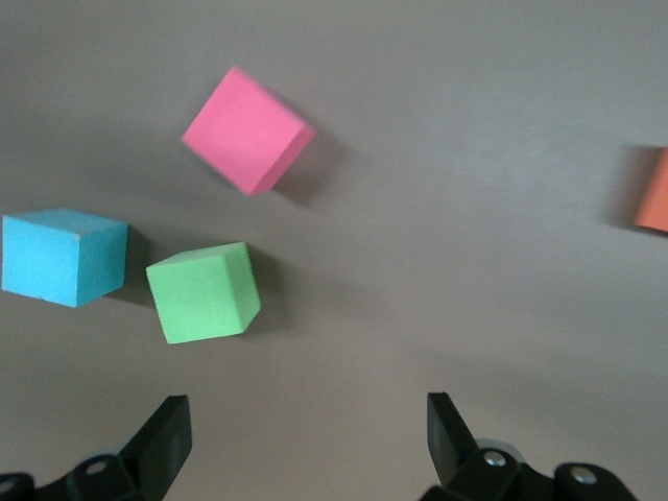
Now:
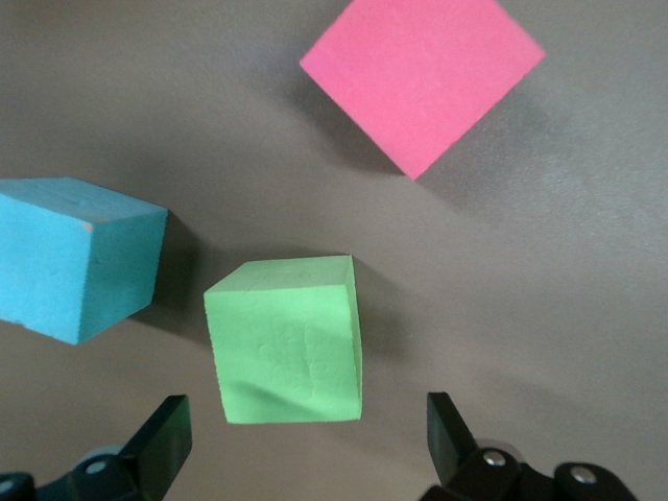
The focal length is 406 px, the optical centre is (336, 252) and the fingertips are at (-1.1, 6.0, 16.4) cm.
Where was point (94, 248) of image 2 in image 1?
[82, 249]
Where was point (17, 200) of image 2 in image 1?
[33, 224]
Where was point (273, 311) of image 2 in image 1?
[185, 274]
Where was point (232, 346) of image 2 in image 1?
[165, 296]
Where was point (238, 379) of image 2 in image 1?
[170, 315]
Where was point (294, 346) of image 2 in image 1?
[199, 293]
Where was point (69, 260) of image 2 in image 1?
[67, 257]
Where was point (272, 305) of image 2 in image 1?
[184, 271]
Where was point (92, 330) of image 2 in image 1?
[85, 298]
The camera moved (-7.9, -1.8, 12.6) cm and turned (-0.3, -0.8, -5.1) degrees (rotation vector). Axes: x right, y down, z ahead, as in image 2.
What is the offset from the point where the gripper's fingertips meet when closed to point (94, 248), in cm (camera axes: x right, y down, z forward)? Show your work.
Same point in image 1: (82, 249)
Lens distortion: small
Without the rotation = (82, 249) rotated by (0.3, 0.8, 5.1) degrees = (91, 225)
Shift in y = 225 − 248 = -23 px
Pixels from centre = 225 − 252 = -27 px
Depth = (focal length × move down − pixels from centre × move ahead) ÷ shift = (406 × (-1.8) − (-27) × 12.6) ÷ (-23) = (-730.8 − (-340.2)) ÷ (-23) = -390.6 ÷ (-23) = 17.0 cm
Right of the camera ≈ -10.3 cm
Down from the camera ≈ -0.1 cm
From the fingertips = (right, down, depth) − fingertips = (-10.3, -0.1, 17.0) − (-1.1, 6.0, 16.4) = (-9.2, -6.1, 0.6) cm
Between the fingers? no
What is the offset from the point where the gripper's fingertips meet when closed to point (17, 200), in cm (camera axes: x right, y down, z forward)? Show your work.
Same point in image 1: (33, 224)
Lens distortion: small, but there's too little parallax to triangulate reliably
Depth ≈ 16.5 cm
Right of the camera ≈ -13.2 cm
Down from the camera ≈ -2.1 cm
From the fingertips = (right, down, depth) − fingertips = (-13.2, -2.1, 16.5) − (-1.1, 6.0, 16.4) = (-12.1, -8.1, 0.1) cm
Between the fingers? no
